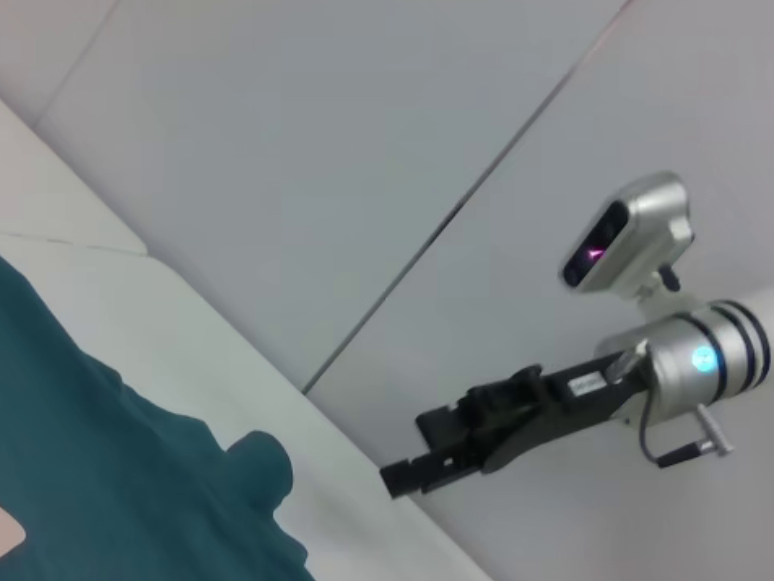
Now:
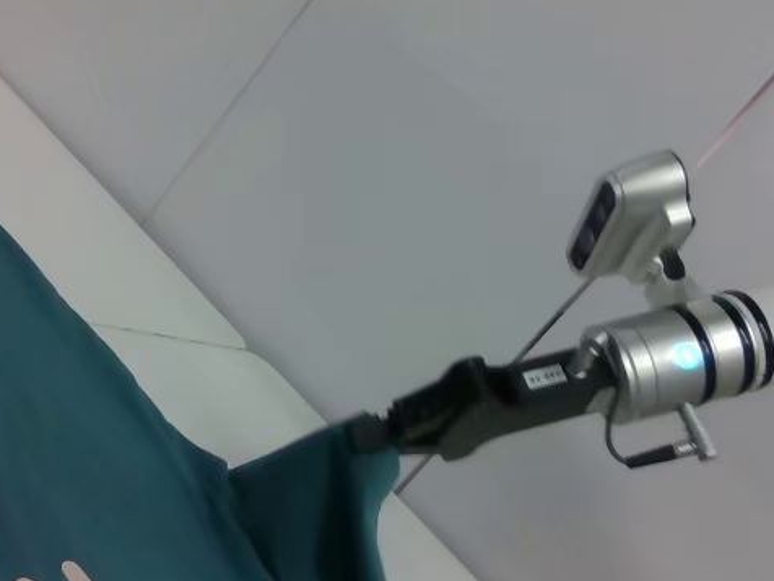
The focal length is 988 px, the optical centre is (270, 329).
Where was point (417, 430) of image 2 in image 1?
moved
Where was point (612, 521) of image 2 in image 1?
hidden
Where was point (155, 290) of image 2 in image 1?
[48, 195]
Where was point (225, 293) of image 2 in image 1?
[124, 199]
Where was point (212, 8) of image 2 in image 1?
out of view
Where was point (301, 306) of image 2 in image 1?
[203, 210]
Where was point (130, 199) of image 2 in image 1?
[21, 101]
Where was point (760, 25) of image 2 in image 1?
out of view
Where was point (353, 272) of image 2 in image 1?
[255, 173]
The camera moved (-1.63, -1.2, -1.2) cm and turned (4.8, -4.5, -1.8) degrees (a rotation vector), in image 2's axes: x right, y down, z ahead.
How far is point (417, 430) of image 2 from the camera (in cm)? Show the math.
In image 1: it moved, so can't triangulate
Estimated depth: about 53.4 cm
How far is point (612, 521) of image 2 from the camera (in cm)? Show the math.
In image 1: hidden, so can't triangulate
Estimated depth: about 81.2 cm
